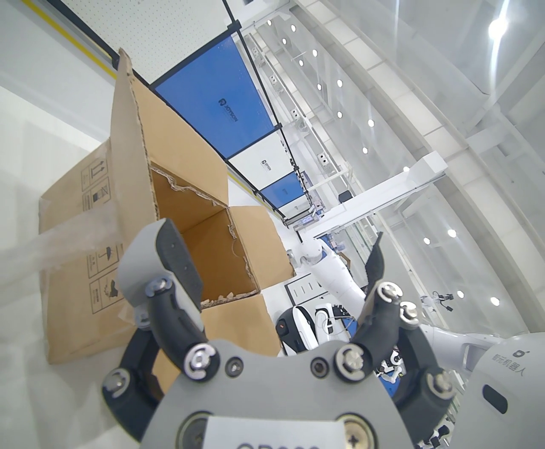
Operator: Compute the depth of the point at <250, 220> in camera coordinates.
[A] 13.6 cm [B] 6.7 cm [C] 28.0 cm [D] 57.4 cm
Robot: [D]
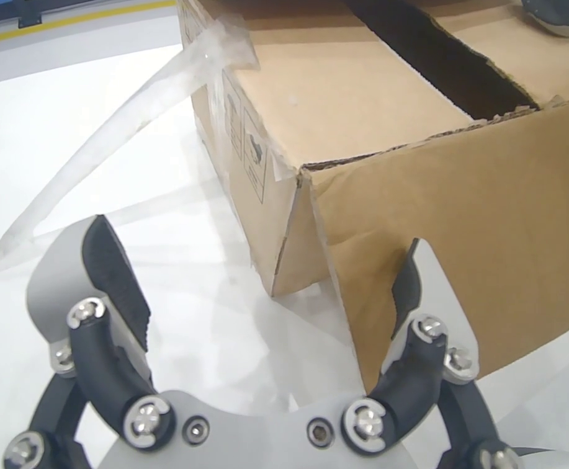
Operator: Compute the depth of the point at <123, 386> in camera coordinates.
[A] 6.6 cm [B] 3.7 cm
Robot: [A]
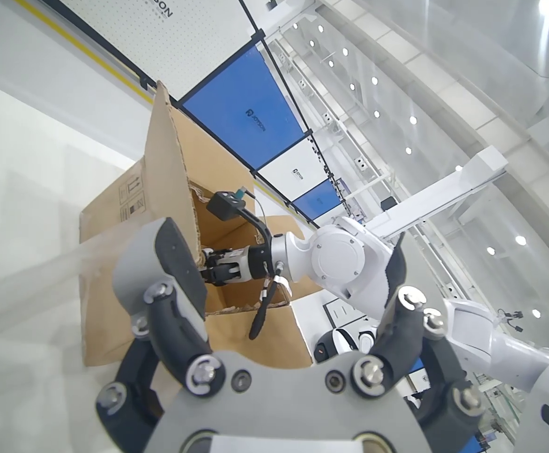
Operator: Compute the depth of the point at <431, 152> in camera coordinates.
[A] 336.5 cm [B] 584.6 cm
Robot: [B]
